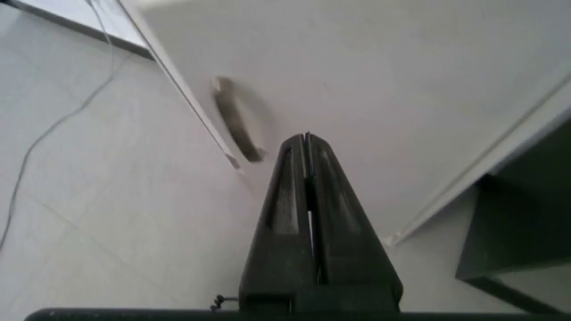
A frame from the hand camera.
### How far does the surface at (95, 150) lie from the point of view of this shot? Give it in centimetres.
107.4 centimetres

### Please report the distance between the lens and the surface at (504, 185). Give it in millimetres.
703 millimetres

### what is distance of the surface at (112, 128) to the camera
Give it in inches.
43.5 inches

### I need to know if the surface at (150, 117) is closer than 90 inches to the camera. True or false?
True

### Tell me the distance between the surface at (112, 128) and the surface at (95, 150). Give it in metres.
0.100 metres

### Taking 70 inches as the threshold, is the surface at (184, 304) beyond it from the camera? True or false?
False

